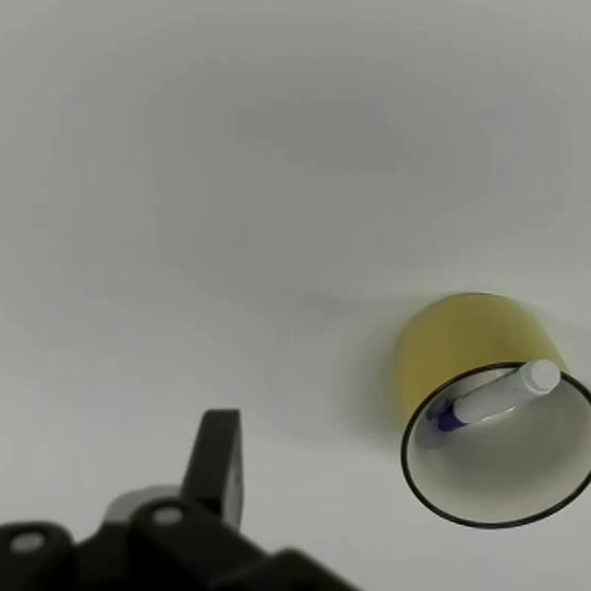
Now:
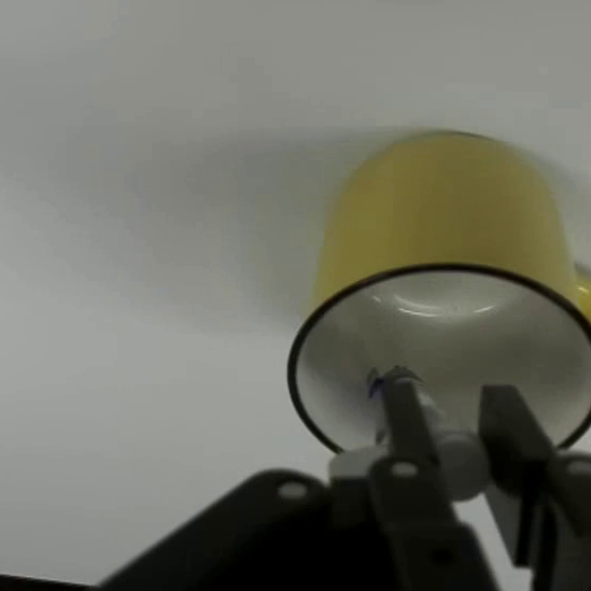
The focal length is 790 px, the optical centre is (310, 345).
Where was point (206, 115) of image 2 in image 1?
[229, 345]
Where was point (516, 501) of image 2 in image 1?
on the gripper
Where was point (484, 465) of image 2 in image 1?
on the gripper
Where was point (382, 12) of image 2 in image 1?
[339, 284]
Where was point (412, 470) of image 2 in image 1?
on the gripper
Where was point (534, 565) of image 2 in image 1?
on the gripper
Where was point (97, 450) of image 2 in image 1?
out of view
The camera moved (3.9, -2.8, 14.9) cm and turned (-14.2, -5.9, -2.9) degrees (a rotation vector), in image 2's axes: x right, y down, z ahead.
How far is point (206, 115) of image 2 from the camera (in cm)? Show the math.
Same point in image 1: (229, 345)
Lens distortion: small
Without the rotation = (229, 345) rotated by (14.2, 5.9, 2.9) degrees = (315, 143)
Parallax in x = 315 − 206 = 109 px
Pixels from centre = 315 − 310 = 5 px
Depth = (focal length × move right − pixels from centre × move ahead) / parallax = (790 × 3.9 − 5 × 14.9) / 109 = (3081 − 74.5) / 109 = 3006.5 / 109 = 27.6 cm
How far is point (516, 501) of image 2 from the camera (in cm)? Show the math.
Same point in image 1: it moves with the camera, so can't triangulate
Depth ≈ 13.9 cm
